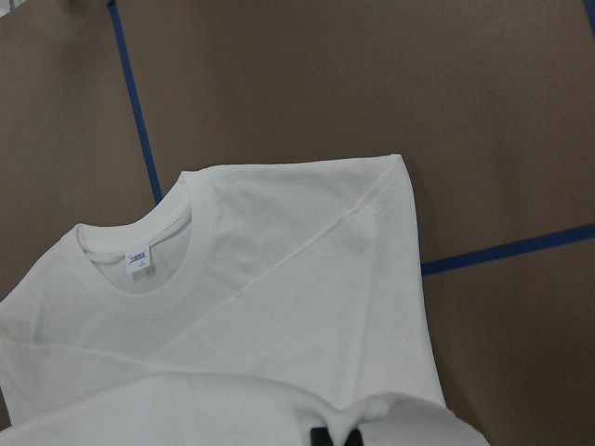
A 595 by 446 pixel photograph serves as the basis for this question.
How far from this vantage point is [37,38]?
0.490 metres

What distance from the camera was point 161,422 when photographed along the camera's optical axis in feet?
0.694

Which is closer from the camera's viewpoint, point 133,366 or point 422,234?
point 422,234

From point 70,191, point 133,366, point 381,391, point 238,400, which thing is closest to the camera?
point 238,400

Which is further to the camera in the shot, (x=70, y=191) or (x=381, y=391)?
(x=70, y=191)

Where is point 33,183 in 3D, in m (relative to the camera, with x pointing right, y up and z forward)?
(-0.306, 0.044, 0.494)

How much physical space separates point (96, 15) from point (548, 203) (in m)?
0.475

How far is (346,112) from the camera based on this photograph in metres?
0.368

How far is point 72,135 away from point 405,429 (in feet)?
1.509

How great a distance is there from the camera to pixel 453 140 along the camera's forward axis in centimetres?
33.8

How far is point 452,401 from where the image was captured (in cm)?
33.9

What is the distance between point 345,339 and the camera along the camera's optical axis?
1.195ft

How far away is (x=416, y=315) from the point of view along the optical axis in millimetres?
341

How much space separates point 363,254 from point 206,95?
214 millimetres

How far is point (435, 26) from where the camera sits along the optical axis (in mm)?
342

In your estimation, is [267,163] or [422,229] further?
[267,163]

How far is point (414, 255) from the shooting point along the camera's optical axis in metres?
0.342

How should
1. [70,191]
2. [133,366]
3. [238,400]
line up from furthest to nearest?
[70,191]
[133,366]
[238,400]

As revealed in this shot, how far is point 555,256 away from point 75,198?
464 mm

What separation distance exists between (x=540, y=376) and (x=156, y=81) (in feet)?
1.406

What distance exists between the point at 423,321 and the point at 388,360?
0.144 ft

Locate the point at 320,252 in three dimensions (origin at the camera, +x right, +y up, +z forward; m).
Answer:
(0.019, -0.027, 0.373)

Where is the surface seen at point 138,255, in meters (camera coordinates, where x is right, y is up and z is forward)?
(-0.162, -0.034, 0.437)
